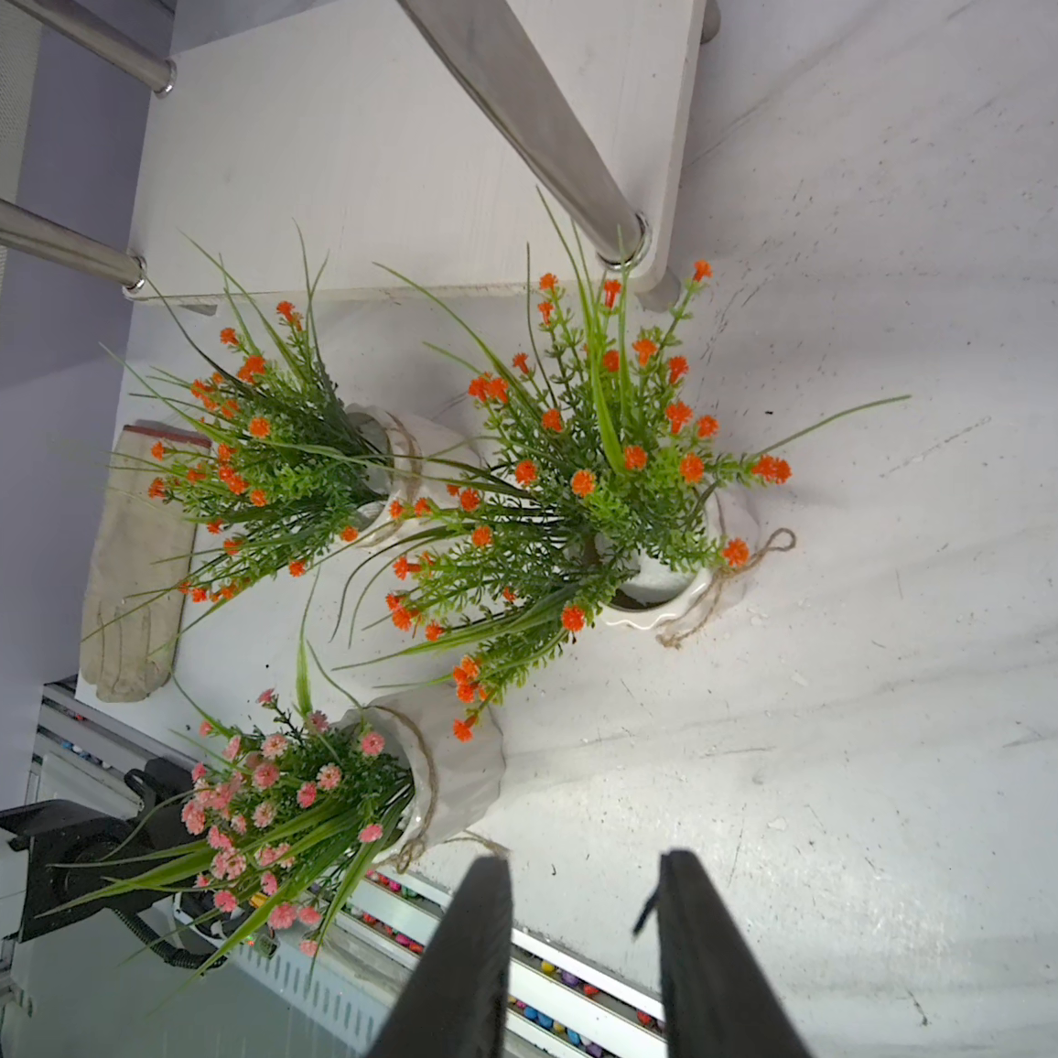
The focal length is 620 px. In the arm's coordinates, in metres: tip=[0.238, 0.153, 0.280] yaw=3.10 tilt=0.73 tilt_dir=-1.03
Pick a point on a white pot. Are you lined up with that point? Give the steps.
White pot: pixel (653, 588)
Where the gripper would land, going straight down: (801, 700)
Error right in the picture ≈ -0.061 m
Error up in the picture ≈ 0.054 m
Picture right, in the arm's axes = (cos(yaw), sin(yaw)) = (cos(3.10), sin(3.10)) = (-0.999, 0.042)
Picture up, in the arm's axes = (-sin(yaw), cos(yaw)) = (-0.042, -0.999)
Move = error right × picture right + error up × picture up = -0.061 × (-0.999, 0.042) + 0.054 × (-0.042, -0.999) = (0.059, -0.057) m
New position = tip + move = (0.238, 0.153) + (0.059, -0.057) = (0.297, 0.096) m
Distance to move = √(0.059² + (-0.057)²) = 0.082 m
Lined up (within 0.02 m)? 0.082 ≥ 0.02, so no
